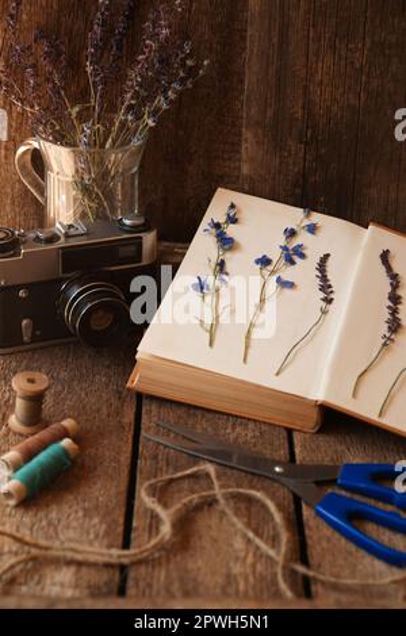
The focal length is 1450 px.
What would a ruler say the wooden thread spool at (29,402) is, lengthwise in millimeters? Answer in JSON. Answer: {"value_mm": 45}
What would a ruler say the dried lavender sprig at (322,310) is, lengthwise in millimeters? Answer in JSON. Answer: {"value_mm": 100}
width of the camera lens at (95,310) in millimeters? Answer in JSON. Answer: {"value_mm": 48}
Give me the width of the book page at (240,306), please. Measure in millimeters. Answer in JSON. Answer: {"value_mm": 143}
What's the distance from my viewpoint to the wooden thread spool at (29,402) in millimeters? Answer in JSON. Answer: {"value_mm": 1018}
